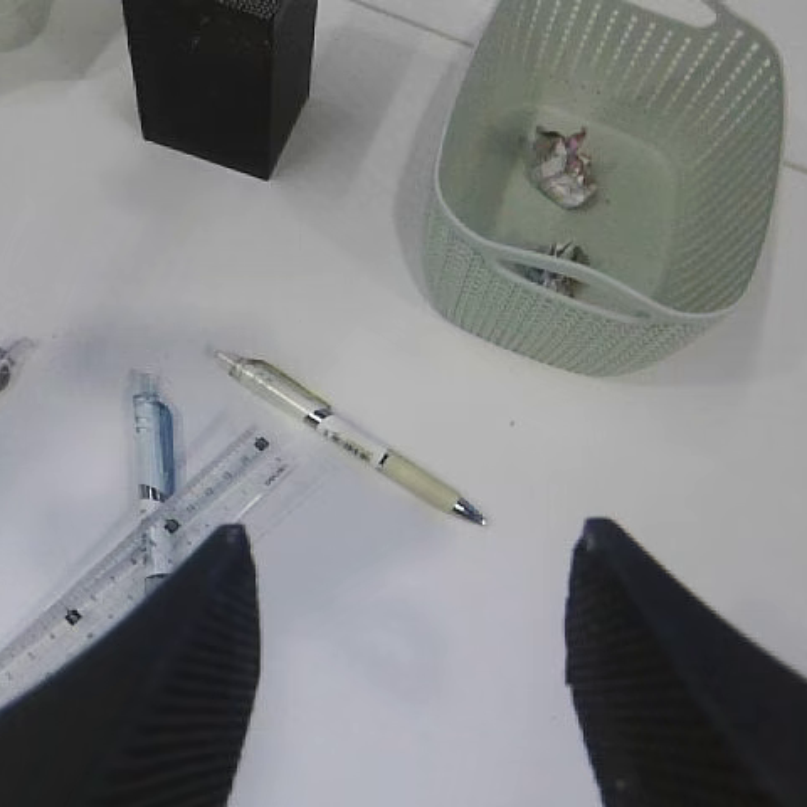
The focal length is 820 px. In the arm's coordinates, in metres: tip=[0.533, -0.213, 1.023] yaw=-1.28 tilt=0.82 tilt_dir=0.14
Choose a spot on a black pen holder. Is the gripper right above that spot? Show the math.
Black pen holder: pixel (219, 66)
Where the gripper would land: (304, 648)
Gap right in the picture ≈ -0.053 m
Gap up in the picture ≈ 0.257 m
Picture right, in the arm's axes = (cos(yaw), sin(yaw)) = (cos(-1.28), sin(-1.28)) = (0.287, -0.958)
Picture up, in the arm's axes = (-sin(yaw), cos(yaw)) = (0.958, 0.287)
Move = gap right × picture right + gap up × picture up = -0.053 × (0.287, -0.958) + 0.257 × (0.958, 0.287) = (0.231, 0.125) m
Target = tip + move = (0.533, -0.213) + (0.231, 0.125) = (0.764, -0.088) m
Distance to move = √(0.231² + 0.125²) = 0.263 m
Lined up (within 0.02 m)? 0.263 ≥ 0.02, so no
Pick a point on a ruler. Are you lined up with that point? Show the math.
Ruler: pixel (249, 469)
Where the gripper would land: (304, 648)
Gap right in the picture ≈ -0.028 m
Gap up in the picture ≈ 0.077 m
Picture right, in the arm's axes = (cos(yaw), sin(yaw)) = (cos(-1.28), sin(-1.28)) = (0.287, -0.958)
Picture up, in the arm's axes = (-sin(yaw), cos(yaw)) = (0.958, 0.287)
Move = gap right × picture right + gap up × picture up = -0.028 × (0.287, -0.958) + 0.077 × (0.958, 0.287) = (0.066, 0.049) m
Target = tip + move = (0.533, -0.213) + (0.066, 0.049) = (0.599, -0.164) m
Distance to move = √(0.066² + 0.049²) = 0.082 m
Lined up (within 0.02 m)? 0.082 ≥ 0.02, so no
